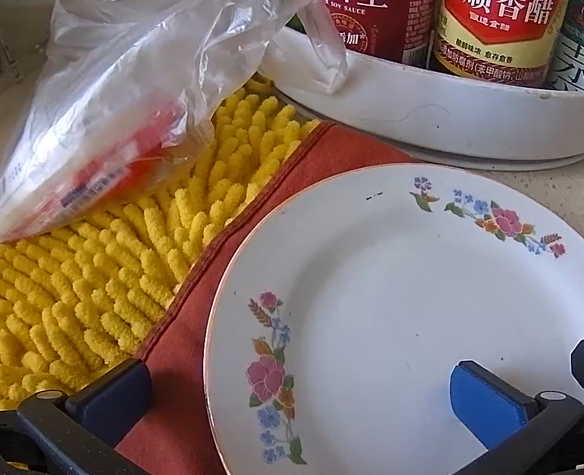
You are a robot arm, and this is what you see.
Q1. Next: the red cloth seen at (180, 437) or the surface at (250, 282), which is closer to the camera?
A1. red cloth seen at (180, 437)

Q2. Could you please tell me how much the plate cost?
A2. Sorry, the photo can't show its price.

Q3. Who's closer to the camera, the surface at (556, 374) or the surface at (502, 472)?
A3. surface at (502, 472)

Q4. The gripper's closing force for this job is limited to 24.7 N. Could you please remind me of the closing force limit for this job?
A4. The closing force limit for this job is 24.7 N.

Q5. Pick the nearer of the white round tray seen at (461, 118) and the yellow chenille mat seen at (66, 292).
A5. yellow chenille mat

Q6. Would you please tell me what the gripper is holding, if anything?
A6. Nothing appears to be held; it's open.

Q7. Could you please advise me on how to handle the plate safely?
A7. Grip the plate gently by its rim and keep it level, as it could chip or break if dropped.

